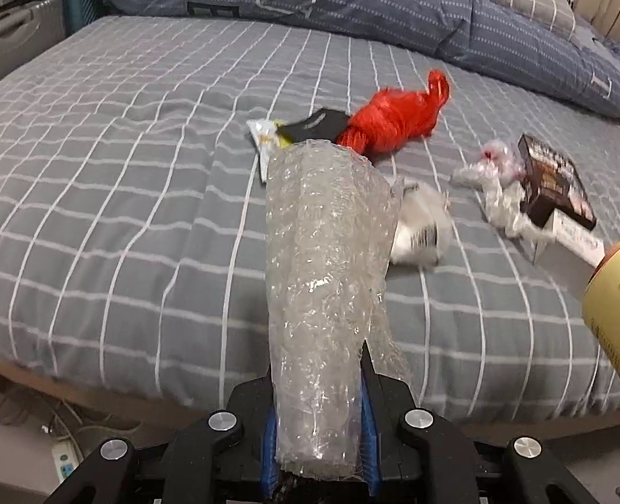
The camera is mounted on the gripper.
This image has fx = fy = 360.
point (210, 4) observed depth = 30.0 inches
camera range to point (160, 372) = 8.9 inches
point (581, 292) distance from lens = 10.7 inches
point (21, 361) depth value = 8.7 inches
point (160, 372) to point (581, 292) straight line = 14.7 inches
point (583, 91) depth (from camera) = 30.8 inches
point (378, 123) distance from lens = 13.8 inches
